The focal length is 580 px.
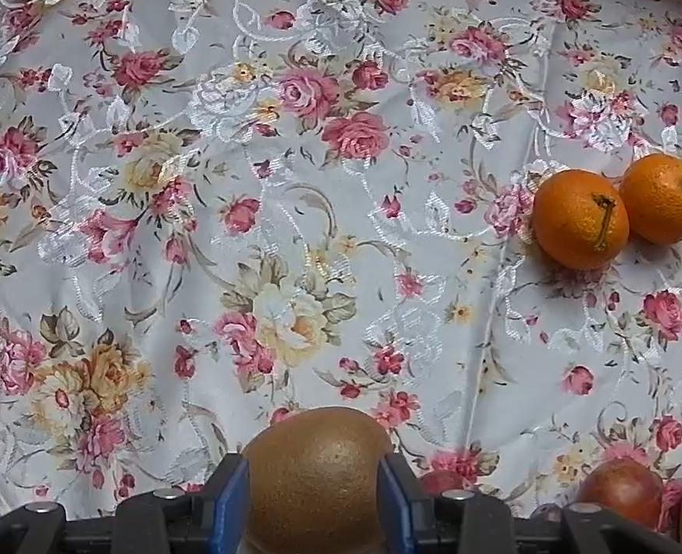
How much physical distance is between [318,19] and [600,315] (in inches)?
7.58

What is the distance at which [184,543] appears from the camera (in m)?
0.094

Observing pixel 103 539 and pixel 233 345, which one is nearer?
pixel 103 539

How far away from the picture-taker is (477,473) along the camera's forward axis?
0.218 m

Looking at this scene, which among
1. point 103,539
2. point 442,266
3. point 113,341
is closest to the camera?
point 103,539

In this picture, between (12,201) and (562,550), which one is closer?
(562,550)

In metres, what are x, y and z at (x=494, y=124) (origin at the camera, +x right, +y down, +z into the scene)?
(0.072, -0.072, 0.263)

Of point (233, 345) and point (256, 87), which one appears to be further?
point (256, 87)

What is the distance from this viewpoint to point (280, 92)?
0.257 meters

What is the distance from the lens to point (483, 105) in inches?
10.44

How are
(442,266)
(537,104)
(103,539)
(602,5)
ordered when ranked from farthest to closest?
(602,5) > (537,104) > (442,266) > (103,539)

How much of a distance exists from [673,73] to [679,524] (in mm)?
246

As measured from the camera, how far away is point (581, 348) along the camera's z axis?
236 mm

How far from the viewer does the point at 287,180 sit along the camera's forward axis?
0.244 meters

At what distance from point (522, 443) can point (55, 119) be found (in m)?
0.252

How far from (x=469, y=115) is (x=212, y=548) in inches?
8.85

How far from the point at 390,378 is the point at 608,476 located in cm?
9.6

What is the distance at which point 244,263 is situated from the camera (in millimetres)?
232

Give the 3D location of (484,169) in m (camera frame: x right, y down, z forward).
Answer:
(0.065, -0.049, 0.255)

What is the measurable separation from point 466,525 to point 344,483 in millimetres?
93

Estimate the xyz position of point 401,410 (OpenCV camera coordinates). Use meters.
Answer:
(0.024, 0.051, 0.222)

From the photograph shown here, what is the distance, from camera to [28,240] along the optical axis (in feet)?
0.741

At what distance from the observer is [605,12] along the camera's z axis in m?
0.297
